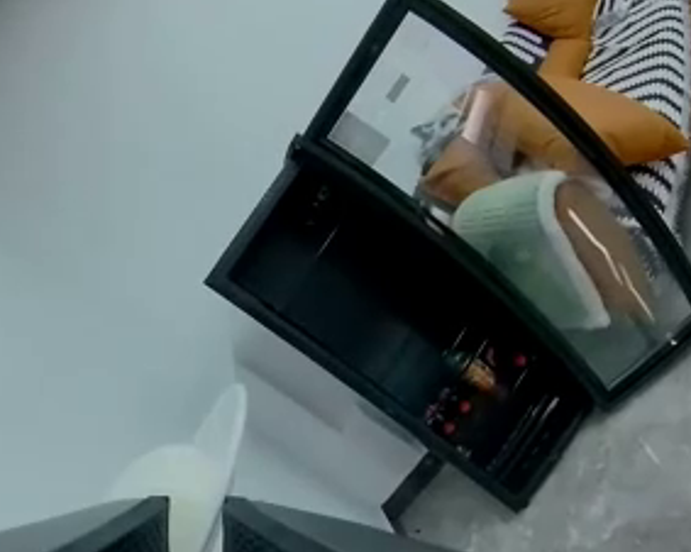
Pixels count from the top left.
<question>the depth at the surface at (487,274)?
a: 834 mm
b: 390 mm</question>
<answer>a</answer>
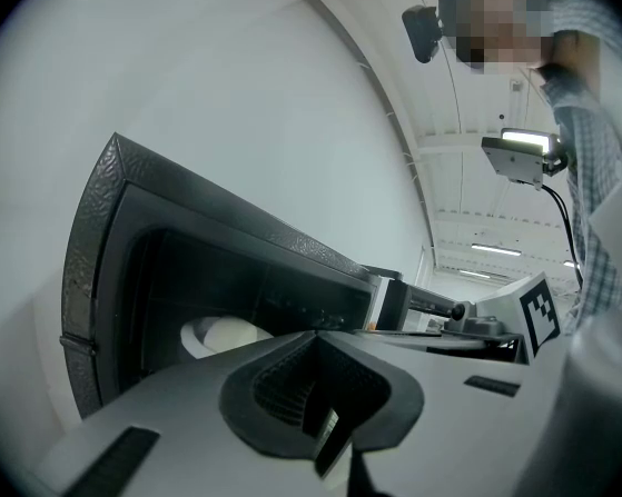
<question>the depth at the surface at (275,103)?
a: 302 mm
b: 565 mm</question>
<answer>b</answer>
